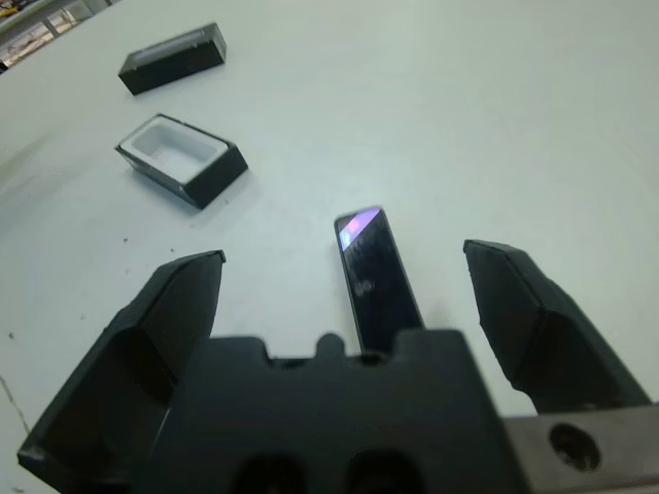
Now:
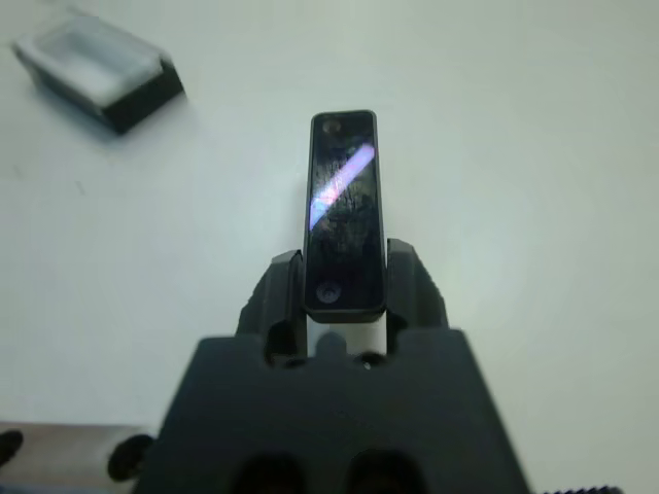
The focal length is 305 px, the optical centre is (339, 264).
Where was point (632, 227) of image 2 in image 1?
out of view
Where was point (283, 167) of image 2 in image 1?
[329, 220]
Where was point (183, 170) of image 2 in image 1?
[249, 232]
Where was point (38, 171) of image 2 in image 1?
[141, 243]
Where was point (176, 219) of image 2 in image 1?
[245, 273]
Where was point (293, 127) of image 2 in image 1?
[336, 184]
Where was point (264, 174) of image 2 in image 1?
[313, 228]
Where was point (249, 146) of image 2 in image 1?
[300, 206]
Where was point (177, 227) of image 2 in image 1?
[246, 280]
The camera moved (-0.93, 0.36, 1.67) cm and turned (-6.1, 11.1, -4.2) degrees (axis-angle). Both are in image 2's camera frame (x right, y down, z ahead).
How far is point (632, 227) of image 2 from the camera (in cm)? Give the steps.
In image 1: out of view, so can't triangulate
Depth by eye ≈ 14.5 cm
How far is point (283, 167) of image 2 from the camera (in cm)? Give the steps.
In image 1: (329, 220)
Lens distortion: small
Corrected for the turn = (329, 220) rotated by (6.1, -11.1, 4.2) degrees = (273, 182)
Disparity in y = 182 - 167 = 15 px
Pixels from centre = 182 - 264 = -82 px
Depth = (focal length * move down - pixels from centre * move ahead) / disparity = (305 * 0.36 - (-82) * 1.67) / 15 = (109.8 - (-136.94)) / 15 = 246.74 / 15 = 16.4 cm
